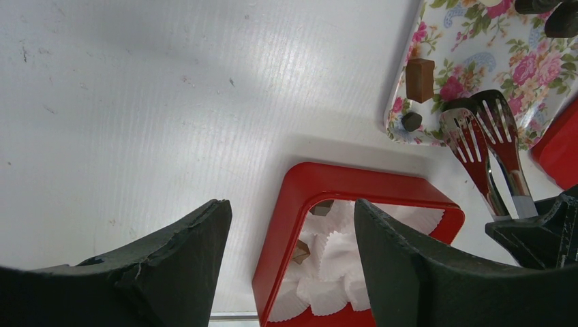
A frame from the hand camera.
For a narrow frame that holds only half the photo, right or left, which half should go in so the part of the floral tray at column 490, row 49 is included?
Right.
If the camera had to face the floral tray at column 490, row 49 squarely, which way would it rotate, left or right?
Right.
